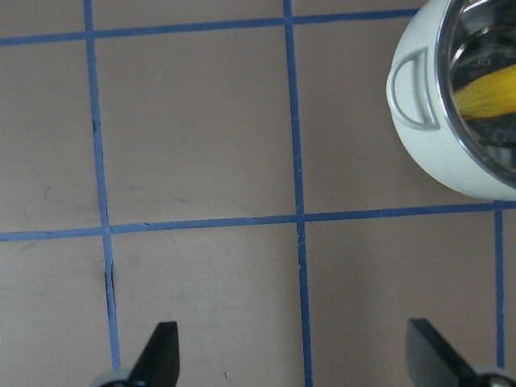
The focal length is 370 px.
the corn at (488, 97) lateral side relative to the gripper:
right
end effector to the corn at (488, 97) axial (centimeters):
21.4
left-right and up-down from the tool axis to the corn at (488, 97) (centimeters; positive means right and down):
20.9, -13.0
